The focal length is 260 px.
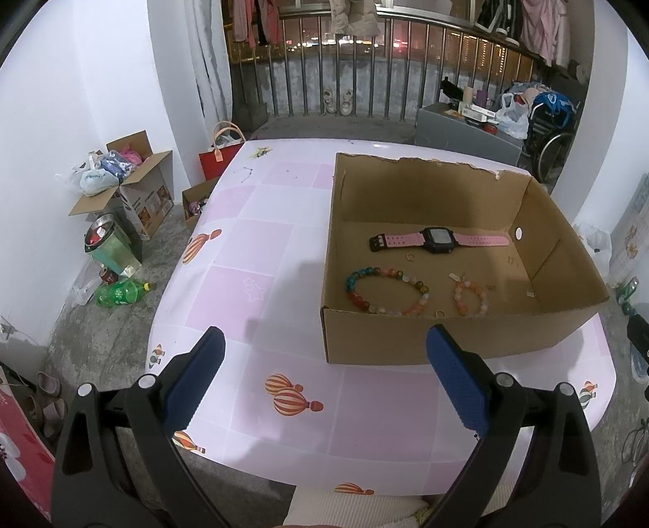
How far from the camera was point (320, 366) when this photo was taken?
0.243 metres

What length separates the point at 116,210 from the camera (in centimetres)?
88.9

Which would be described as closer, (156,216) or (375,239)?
(375,239)

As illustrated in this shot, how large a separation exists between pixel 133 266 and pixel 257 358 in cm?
107.4

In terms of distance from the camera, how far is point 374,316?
158 mm

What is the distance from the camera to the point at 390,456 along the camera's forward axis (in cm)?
18.0

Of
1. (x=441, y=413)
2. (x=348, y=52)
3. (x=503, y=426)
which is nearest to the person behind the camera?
(x=503, y=426)

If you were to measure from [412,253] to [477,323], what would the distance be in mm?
184

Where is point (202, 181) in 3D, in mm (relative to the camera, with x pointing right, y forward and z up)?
(-661, 1213, 447)

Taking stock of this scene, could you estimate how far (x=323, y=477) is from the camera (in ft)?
0.559

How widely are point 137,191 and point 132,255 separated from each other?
0.300 metres

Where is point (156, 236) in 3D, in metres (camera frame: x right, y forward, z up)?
(-0.857, 1.082, 0.136)

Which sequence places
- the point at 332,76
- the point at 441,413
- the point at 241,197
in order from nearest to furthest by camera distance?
1. the point at 441,413
2. the point at 241,197
3. the point at 332,76

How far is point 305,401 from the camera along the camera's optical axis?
22.0cm

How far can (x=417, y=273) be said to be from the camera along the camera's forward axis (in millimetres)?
310

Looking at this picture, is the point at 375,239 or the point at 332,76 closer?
the point at 375,239

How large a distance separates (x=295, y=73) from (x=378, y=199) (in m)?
2.158

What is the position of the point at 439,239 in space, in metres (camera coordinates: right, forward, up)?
(0.160, 0.326, 0.034)

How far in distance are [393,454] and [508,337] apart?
0.151 meters

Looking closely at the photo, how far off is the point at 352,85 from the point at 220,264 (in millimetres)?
2174

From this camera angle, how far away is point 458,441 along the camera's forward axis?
0.178m

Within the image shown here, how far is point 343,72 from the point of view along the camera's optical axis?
171.9 cm

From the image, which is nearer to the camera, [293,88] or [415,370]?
[415,370]
